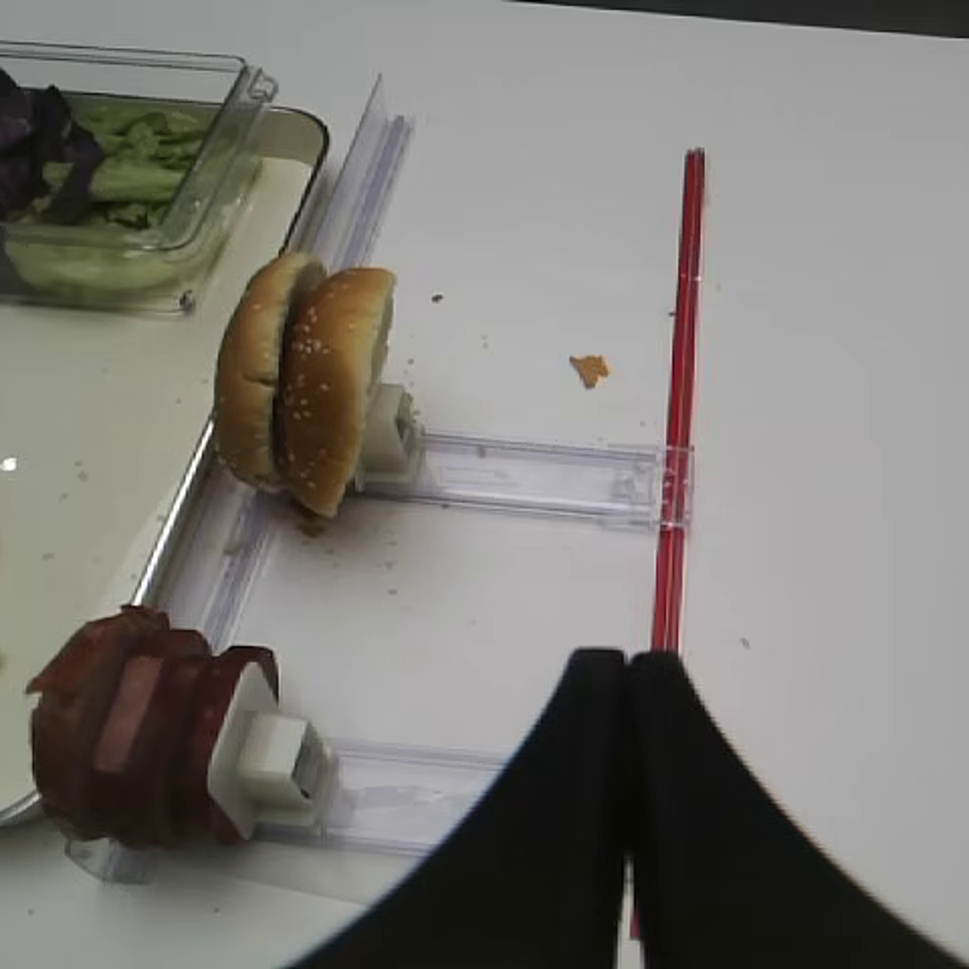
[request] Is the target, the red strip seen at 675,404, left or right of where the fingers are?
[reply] The answer is right.
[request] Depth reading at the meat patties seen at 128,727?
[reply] Somewhere near 278 millimeters.
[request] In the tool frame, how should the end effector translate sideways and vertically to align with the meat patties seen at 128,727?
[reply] It's 139 millimeters left and 99 millimeters down in the gripper's frame.
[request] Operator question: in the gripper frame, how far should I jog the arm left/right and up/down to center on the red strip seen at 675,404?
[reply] The alignment correction needed for the red strip seen at 675,404 in the end effector's frame is 22 millimeters right and 66 millimeters down.
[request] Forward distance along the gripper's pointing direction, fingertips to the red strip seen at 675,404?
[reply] Roughly 316 millimeters.
